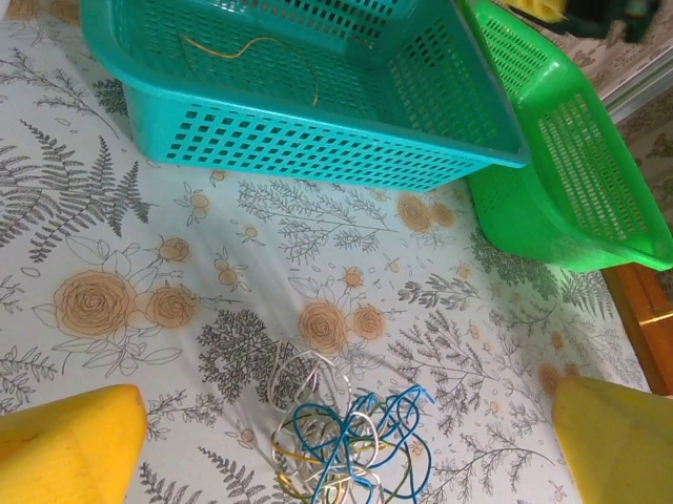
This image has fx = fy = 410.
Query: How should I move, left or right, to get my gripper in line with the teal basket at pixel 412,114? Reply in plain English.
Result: Measured against the claw, the teal basket at pixel 412,114 lies right.
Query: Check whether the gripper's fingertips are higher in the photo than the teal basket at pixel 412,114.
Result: No.
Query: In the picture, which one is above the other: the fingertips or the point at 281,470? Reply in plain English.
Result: The fingertips appear above the point at 281,470 in the picture.
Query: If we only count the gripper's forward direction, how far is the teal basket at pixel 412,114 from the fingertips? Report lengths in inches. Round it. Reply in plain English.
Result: Moving straight along its axis, the tool tip reaches the level of the teal basket at pixel 412,114 after 16 in.
